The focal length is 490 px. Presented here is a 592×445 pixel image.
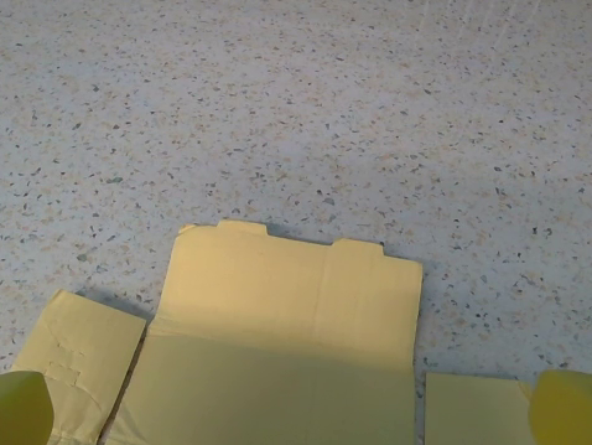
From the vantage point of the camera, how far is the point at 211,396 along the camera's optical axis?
16.6cm

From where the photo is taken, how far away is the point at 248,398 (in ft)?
0.545

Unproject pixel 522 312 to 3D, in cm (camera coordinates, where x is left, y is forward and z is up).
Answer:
(-9.0, 19.7, -3.6)

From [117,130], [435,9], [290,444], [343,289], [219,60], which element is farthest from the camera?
[435,9]

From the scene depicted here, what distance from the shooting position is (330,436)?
16.0 centimetres

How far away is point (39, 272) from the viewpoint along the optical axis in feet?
0.634

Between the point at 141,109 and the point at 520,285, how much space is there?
205 millimetres

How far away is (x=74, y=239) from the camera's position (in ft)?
0.670

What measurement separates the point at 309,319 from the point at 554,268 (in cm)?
11.3

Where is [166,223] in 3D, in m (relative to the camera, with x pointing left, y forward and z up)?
(0.057, 0.213, -0.001)

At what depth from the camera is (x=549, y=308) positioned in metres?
0.199

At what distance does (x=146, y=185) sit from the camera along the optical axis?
0.226 m

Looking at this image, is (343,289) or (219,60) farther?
(219,60)

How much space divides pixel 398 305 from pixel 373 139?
106mm

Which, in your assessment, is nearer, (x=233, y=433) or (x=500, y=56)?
(x=233, y=433)

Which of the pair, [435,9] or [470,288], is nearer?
[470,288]

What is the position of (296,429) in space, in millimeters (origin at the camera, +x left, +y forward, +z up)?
(0, 161, -68)

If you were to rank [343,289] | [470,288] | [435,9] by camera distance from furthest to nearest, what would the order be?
[435,9], [470,288], [343,289]

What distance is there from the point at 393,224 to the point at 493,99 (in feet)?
0.395

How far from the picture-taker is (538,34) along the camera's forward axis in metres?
0.334

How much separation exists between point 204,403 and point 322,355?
0.146ft

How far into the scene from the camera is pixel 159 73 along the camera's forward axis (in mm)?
281

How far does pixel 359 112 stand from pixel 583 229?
0.125m
